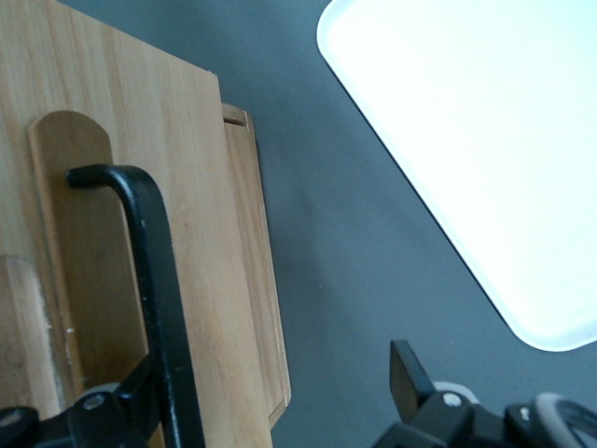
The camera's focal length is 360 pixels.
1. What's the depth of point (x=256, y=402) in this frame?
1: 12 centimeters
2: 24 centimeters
2: 24 centimeters
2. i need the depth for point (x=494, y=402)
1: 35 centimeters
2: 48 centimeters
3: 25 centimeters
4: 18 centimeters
1: 35 centimeters
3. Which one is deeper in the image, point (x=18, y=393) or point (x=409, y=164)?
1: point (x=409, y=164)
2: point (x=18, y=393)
1: point (x=409, y=164)
